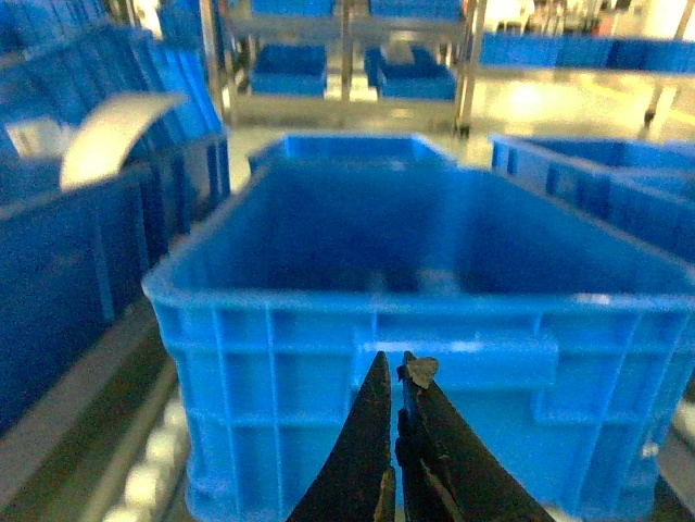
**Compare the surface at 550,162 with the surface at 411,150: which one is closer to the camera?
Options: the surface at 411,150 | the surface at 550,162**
the surface at 550,162

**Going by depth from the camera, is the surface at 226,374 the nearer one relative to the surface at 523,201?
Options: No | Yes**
Yes

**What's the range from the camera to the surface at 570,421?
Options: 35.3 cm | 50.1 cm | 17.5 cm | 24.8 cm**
24.8 cm

